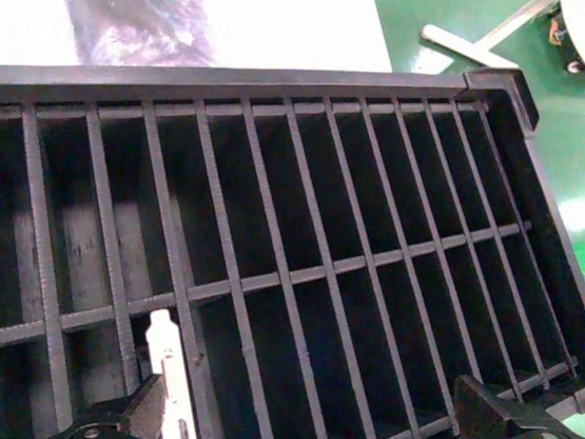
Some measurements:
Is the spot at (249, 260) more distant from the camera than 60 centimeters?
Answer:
no
